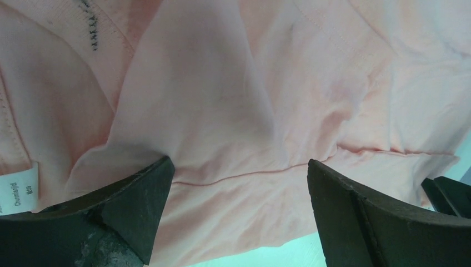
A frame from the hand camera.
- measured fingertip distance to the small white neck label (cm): 11.0
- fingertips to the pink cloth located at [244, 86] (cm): 4.7
